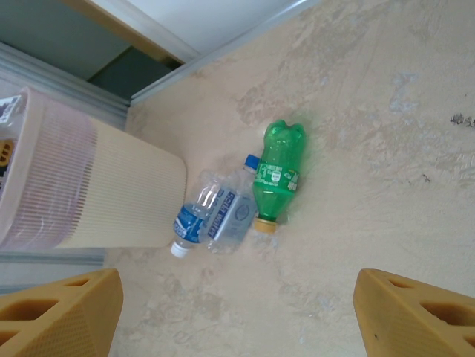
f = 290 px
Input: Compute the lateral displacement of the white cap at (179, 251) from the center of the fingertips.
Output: 0.104 m left.
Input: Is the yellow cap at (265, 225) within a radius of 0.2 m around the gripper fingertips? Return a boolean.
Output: False
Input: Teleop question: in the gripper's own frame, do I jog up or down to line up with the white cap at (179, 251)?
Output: Down.
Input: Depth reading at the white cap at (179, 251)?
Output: 0.513 m.
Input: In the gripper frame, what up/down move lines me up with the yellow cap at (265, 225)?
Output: 0.170 m down.
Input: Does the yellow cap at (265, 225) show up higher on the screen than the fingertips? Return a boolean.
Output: True.
